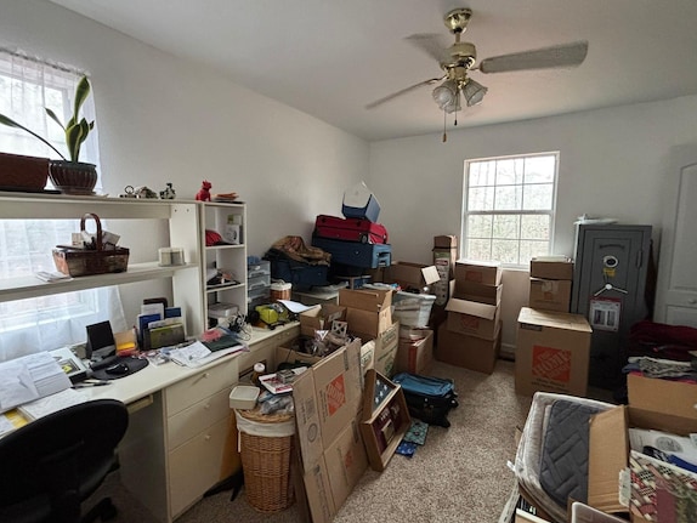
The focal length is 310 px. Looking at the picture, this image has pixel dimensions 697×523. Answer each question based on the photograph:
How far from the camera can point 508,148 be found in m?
3.25

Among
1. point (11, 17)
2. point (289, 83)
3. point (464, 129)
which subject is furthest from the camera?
point (464, 129)

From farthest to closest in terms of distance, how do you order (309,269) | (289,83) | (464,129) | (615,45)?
(464,129)
(309,269)
(289,83)
(615,45)

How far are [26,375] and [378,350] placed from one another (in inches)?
78.0

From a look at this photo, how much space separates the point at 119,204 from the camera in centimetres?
165

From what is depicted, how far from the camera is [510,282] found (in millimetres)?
3409

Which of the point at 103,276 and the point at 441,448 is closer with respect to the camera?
the point at 103,276

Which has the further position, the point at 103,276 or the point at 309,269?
the point at 309,269

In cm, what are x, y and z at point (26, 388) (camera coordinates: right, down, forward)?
(-130, 51, 126)

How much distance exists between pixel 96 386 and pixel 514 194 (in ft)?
12.3

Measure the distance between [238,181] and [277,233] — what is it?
1.95ft

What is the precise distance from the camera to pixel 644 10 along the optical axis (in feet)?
4.80

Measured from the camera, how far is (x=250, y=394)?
5.49 ft

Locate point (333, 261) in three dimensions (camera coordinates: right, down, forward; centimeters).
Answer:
(-15, -1, 305)

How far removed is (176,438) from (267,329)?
0.79 m

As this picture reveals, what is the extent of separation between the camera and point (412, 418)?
240 cm

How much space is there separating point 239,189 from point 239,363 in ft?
4.46

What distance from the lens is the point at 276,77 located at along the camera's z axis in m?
2.21

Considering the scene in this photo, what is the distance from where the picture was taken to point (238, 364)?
1.83 metres

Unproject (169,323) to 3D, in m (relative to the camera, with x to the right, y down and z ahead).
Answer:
(-1.04, 0.36, 1.80)

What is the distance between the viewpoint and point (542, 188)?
322cm

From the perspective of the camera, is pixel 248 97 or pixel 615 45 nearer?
pixel 615 45

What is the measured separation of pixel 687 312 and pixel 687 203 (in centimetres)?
89
